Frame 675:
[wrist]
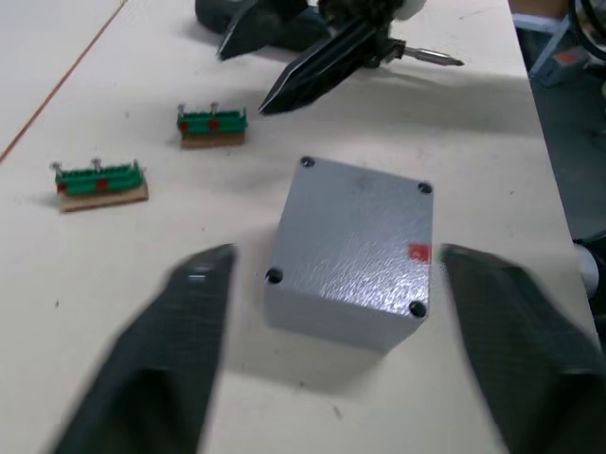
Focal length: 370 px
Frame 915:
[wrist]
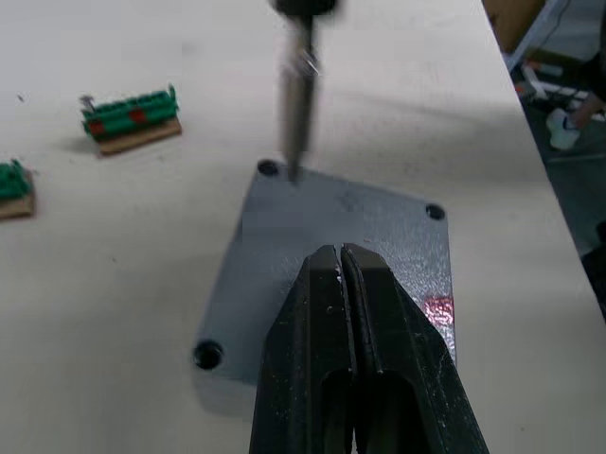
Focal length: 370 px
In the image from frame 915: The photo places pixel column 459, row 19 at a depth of 37.2 centimetres.
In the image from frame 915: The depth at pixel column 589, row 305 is 19.4 centimetres.
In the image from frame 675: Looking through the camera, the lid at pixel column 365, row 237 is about 16.8 centimetres away.
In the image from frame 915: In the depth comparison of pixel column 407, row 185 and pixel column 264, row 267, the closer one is pixel column 264, row 267.
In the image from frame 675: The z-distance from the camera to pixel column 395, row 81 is 32.0 centimetres.
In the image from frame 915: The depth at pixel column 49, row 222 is 16.1 centimetres.
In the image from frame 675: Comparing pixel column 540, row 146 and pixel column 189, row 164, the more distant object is pixel column 540, row 146.
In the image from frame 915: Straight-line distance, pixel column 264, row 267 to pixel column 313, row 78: 5.4 centimetres.
